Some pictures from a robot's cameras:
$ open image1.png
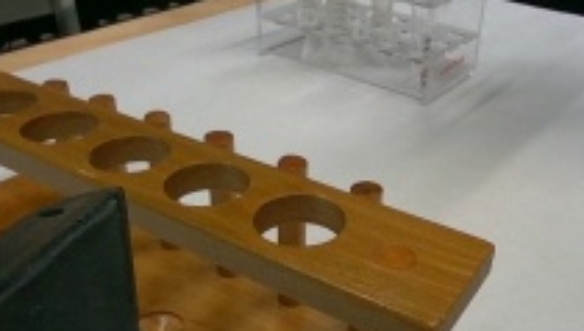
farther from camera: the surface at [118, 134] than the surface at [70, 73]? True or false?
False.
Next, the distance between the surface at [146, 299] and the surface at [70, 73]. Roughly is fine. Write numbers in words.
Twenty-eight centimetres.
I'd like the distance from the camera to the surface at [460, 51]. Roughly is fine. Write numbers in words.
Forty-three centimetres.
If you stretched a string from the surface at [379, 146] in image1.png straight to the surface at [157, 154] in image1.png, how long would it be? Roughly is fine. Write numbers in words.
Nineteen centimetres.
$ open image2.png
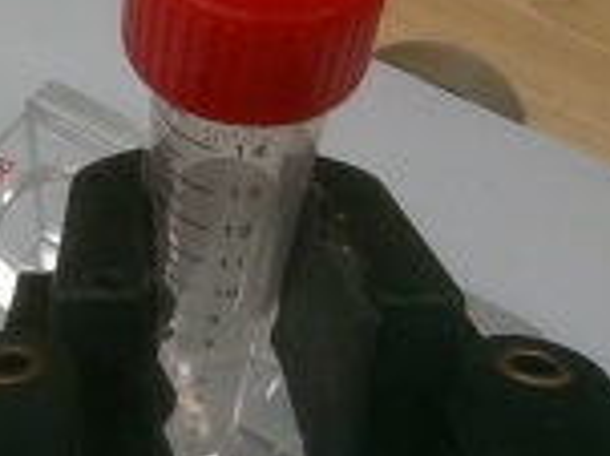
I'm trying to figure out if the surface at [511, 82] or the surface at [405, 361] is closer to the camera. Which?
The surface at [405, 361].
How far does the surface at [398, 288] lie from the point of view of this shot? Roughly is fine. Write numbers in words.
Eight centimetres.
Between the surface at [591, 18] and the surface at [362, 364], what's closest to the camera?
The surface at [362, 364].
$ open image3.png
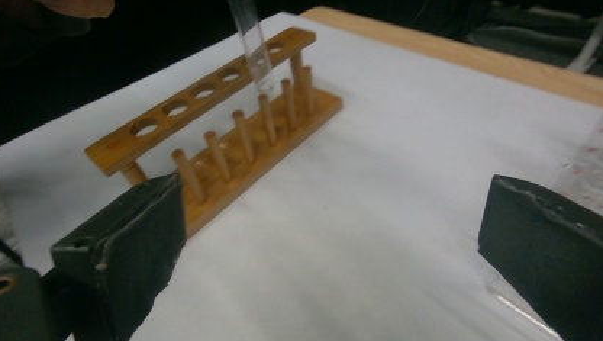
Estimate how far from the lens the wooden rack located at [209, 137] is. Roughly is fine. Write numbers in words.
Twenty-five centimetres.
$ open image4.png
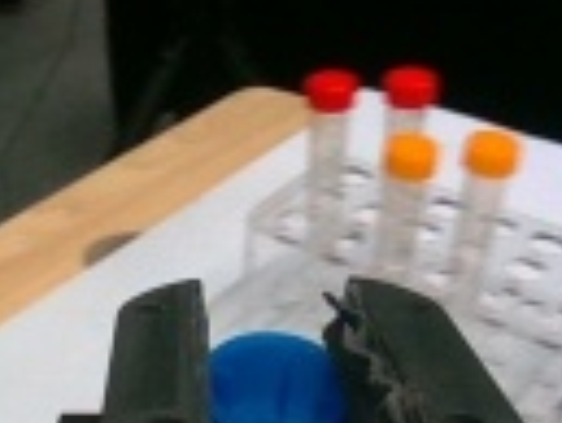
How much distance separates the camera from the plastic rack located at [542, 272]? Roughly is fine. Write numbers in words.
Forty-one centimetres.
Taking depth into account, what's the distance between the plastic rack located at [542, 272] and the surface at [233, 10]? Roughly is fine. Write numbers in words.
One hundred sixteen centimetres.
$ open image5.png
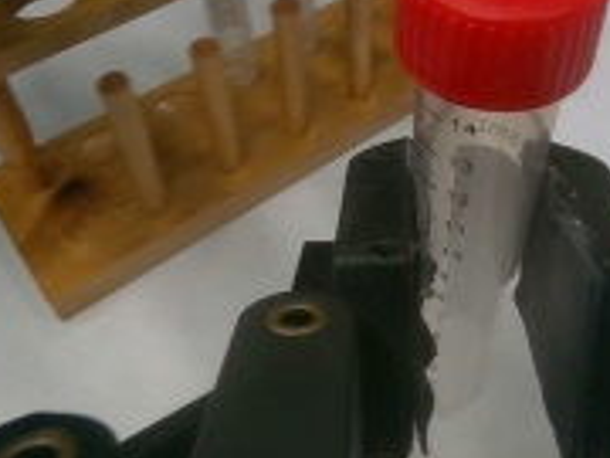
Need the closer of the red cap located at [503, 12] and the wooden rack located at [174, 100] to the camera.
The red cap.
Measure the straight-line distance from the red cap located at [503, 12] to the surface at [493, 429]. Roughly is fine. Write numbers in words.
Nineteen centimetres.
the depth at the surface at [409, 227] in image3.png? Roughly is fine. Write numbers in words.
Twenty-six centimetres.
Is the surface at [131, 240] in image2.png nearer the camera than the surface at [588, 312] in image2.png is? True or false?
True.
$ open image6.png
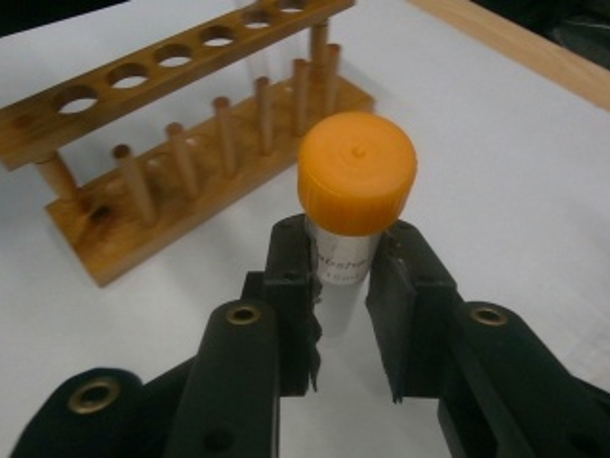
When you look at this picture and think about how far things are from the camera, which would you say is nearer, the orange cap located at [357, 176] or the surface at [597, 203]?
The orange cap located at [357, 176].
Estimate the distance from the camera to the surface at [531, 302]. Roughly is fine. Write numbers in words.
Twenty-four centimetres.
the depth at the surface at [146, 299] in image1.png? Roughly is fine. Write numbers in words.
Twenty-three centimetres.
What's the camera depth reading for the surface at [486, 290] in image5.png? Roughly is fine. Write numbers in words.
Nine centimetres.
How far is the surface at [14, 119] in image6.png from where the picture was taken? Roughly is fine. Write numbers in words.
Twenty centimetres.
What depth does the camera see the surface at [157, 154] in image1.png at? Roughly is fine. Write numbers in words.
Nineteen centimetres.
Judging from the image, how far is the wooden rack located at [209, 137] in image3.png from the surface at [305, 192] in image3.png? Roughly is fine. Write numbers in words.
Ten centimetres.
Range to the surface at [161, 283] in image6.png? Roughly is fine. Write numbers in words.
Twenty-five centimetres.
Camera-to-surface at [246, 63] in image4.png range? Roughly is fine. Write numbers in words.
One hundred fifty-five centimetres.
